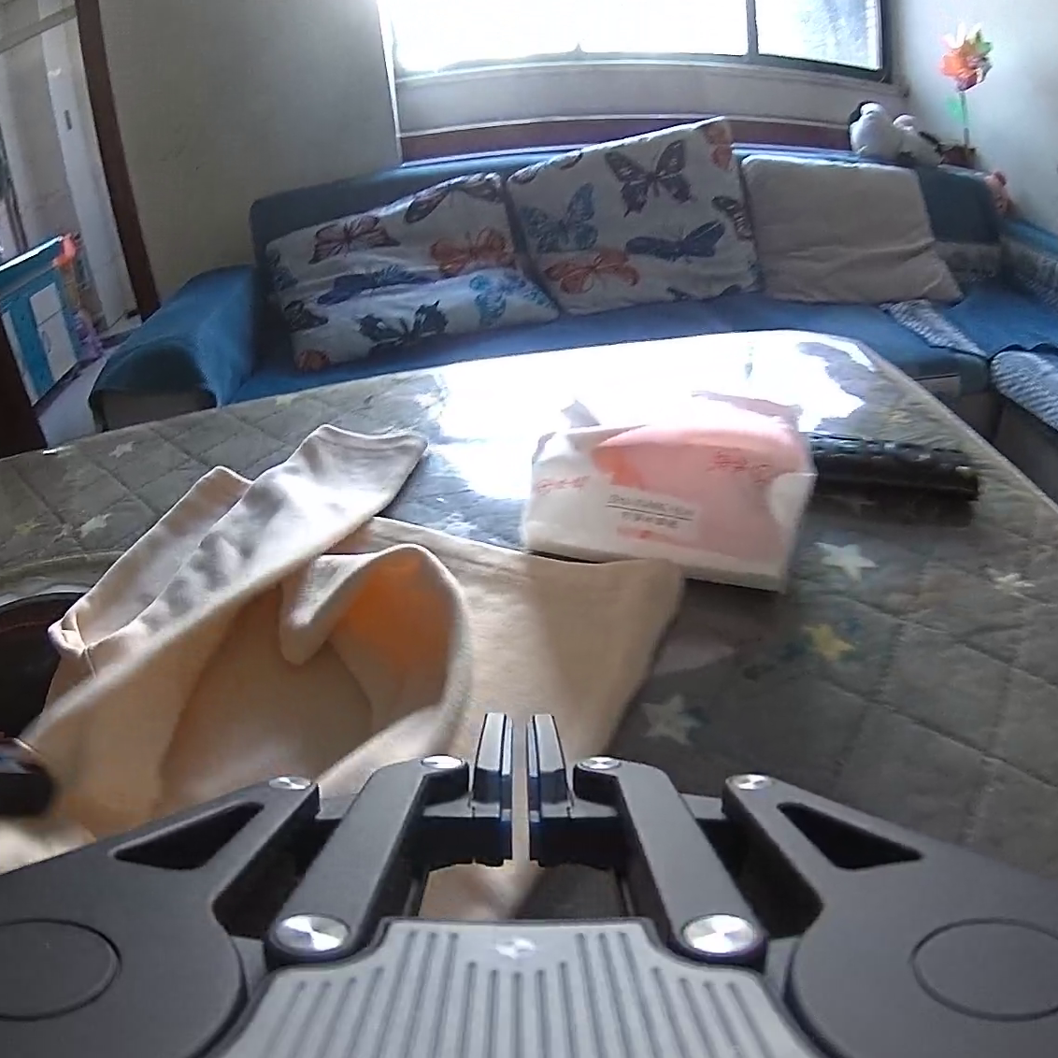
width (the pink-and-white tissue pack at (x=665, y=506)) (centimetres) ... 7.0
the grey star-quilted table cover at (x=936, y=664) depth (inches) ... 9.7
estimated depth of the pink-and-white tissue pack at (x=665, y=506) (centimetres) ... 28.9
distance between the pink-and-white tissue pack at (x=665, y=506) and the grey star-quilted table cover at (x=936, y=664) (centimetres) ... 13.6
